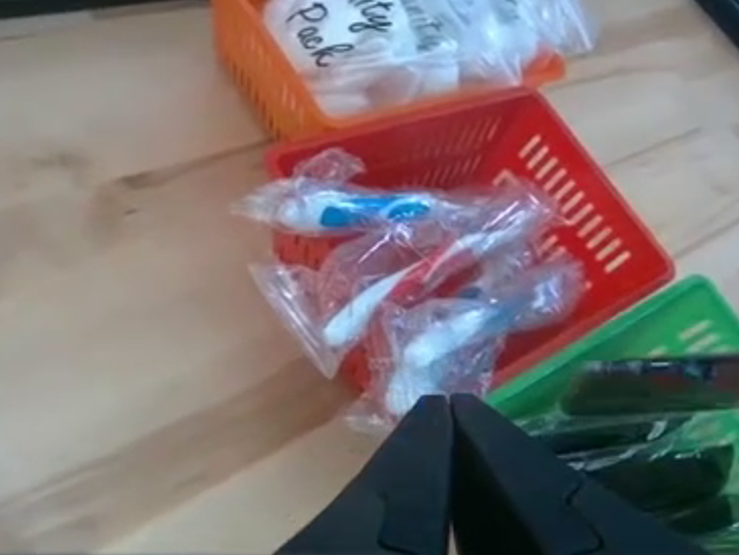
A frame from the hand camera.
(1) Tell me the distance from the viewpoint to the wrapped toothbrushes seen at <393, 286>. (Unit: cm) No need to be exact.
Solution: It's about 21 cm away.
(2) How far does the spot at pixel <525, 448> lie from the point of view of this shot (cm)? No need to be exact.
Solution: About 8 cm.
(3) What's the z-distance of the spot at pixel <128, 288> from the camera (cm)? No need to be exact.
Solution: Its depth is about 26 cm.
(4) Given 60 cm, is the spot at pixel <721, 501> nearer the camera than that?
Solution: yes
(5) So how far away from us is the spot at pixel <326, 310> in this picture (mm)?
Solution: The spot at pixel <326, 310> sits about 184 mm away.
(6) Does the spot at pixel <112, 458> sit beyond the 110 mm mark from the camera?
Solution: yes
